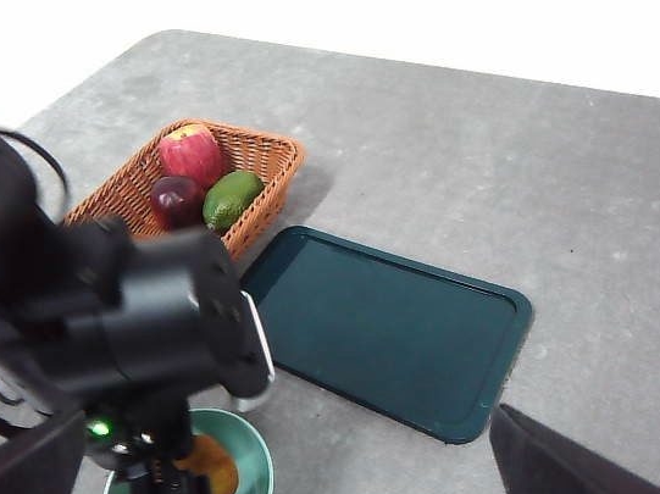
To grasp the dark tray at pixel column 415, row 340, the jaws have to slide right.
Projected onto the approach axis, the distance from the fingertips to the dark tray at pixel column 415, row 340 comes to 334 millimetres.
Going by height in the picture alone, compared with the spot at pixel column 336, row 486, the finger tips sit higher.
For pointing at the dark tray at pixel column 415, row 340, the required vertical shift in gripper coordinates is down.
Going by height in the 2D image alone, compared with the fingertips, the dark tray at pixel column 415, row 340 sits higher.
